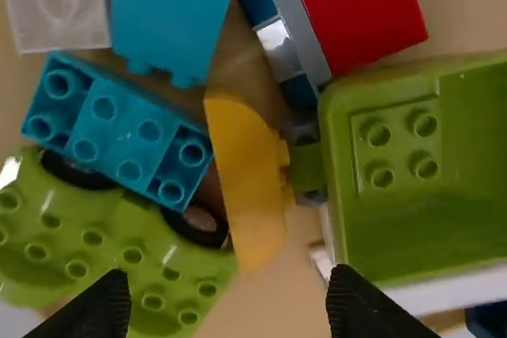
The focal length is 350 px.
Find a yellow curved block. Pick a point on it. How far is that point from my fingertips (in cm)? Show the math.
Where the fingertips would meet: at (230, 286), depth ~ 9.5 cm
Yellow curved block: at (251, 154), depth ~ 11.1 cm
Ahead = object depth - fingertip depth = 11.1 - 9.5 = 1.6 cm
Right of the fingertips ~ 0.7 cm
Down from the fingertips ~ -3.6 cm
Total distance = sqrt(ahead**2 + right**2 + down**2) = sqrt(1.6**2 + 0.7**2 + (-3.6)**2) = 4.0 cm
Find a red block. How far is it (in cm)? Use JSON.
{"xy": [360, 2], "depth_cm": 10.3}
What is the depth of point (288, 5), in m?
0.11
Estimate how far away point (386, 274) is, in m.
0.11
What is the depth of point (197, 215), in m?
0.13
